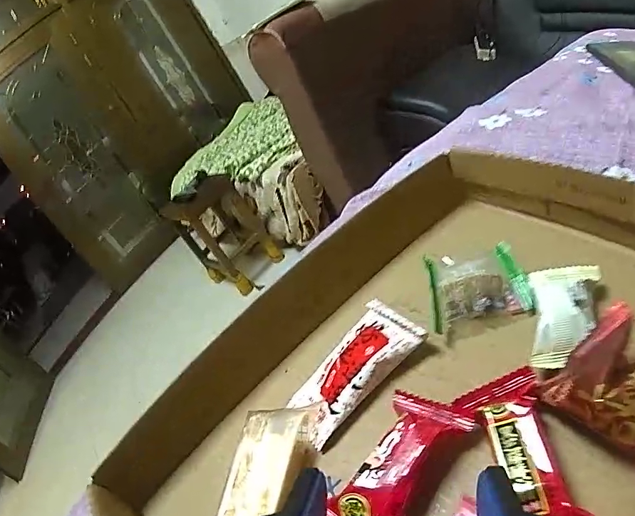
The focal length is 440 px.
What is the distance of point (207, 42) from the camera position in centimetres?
290.2

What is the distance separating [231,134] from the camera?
2490mm

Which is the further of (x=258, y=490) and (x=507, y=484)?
(x=258, y=490)

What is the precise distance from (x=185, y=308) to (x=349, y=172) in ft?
4.075

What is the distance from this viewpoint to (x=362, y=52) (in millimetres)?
1251

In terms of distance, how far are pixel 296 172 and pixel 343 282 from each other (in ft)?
4.374

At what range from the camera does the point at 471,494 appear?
136 millimetres

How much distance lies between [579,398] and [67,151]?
10.073 ft

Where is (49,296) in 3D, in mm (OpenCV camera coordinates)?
(-2474, 187, 3492)

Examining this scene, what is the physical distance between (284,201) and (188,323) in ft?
2.637

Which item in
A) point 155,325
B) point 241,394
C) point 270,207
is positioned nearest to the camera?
point 241,394

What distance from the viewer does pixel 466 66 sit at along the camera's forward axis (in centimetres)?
129.7

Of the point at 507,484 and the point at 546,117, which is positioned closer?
the point at 507,484

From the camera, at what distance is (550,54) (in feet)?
3.840

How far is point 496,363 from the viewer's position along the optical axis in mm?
174

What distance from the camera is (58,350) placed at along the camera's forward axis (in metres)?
2.880

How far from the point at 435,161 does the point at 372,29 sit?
3.861 ft

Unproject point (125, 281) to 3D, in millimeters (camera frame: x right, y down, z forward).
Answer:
(-1379, 101, 2936)

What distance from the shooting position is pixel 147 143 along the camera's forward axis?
2849 millimetres

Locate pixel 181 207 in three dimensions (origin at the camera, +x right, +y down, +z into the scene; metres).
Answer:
(-0.592, -0.241, 1.849)

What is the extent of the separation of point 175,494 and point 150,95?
10.075 feet

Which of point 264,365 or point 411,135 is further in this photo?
point 411,135

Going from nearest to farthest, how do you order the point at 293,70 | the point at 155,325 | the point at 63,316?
the point at 293,70 → the point at 155,325 → the point at 63,316
